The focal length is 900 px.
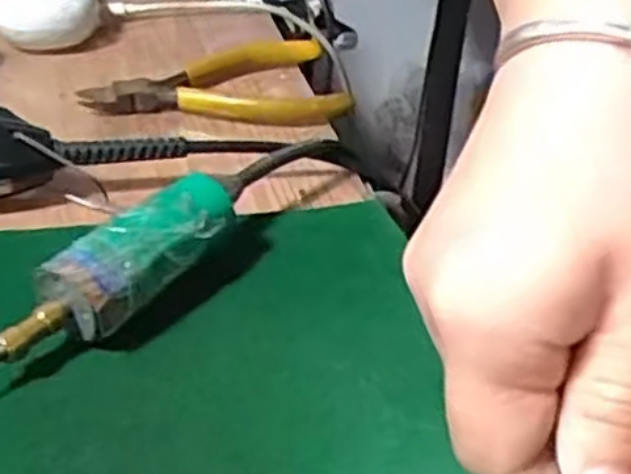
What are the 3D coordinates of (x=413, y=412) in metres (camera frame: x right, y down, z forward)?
(0.027, 0.048, 0.253)

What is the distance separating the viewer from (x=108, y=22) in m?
0.498

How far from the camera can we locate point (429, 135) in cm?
124.7

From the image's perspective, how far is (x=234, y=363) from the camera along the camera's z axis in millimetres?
268

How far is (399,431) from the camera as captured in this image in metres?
0.248

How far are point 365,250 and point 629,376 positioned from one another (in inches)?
5.94

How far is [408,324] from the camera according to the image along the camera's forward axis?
0.937ft

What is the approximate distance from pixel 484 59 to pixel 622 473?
1208 millimetres

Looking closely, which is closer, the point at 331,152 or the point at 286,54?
the point at 331,152

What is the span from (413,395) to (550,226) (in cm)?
9.4

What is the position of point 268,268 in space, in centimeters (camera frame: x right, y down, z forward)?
(-1.6, 1.1, 30.9)

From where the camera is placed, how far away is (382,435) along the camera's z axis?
0.247 m

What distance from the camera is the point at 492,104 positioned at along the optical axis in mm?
210

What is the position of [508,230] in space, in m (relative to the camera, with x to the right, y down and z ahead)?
(0.039, -0.001, 0.185)

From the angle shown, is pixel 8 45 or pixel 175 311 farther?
pixel 8 45

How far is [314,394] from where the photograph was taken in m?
0.260

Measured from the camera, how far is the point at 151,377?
260 mm

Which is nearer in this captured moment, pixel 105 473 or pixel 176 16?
pixel 105 473

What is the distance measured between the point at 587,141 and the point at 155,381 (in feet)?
0.459

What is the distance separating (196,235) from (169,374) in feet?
0.149

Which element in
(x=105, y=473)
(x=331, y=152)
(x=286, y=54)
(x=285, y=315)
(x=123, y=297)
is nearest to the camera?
(x=105, y=473)

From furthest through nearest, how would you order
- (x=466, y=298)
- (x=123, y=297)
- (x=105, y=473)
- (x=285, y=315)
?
1. (x=285, y=315)
2. (x=123, y=297)
3. (x=105, y=473)
4. (x=466, y=298)

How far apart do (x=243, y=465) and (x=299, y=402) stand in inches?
1.10
